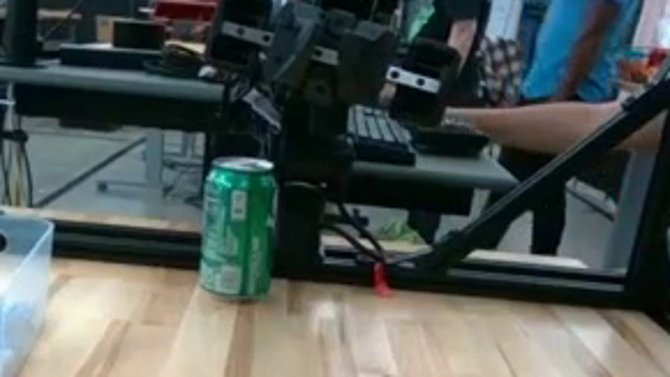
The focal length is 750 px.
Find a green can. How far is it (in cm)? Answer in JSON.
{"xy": [239, 230], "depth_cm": 64.5}
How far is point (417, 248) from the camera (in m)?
0.747
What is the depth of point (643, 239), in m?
0.732
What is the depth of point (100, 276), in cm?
66.4
